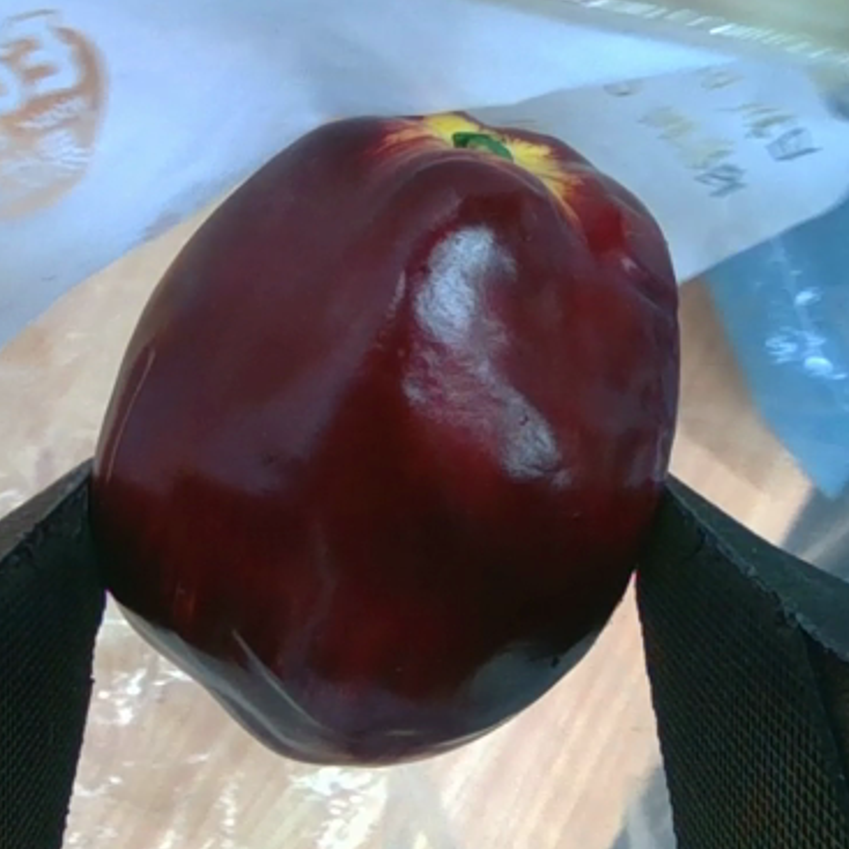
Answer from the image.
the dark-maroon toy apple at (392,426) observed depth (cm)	10.6
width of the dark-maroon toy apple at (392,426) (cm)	7.0
